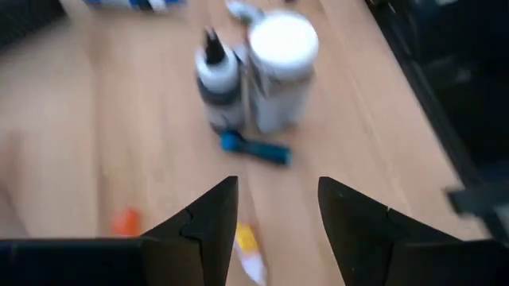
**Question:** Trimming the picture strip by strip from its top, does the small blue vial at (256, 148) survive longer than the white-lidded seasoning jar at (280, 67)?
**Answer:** yes

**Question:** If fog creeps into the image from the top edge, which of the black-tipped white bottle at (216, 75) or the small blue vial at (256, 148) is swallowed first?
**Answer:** the black-tipped white bottle

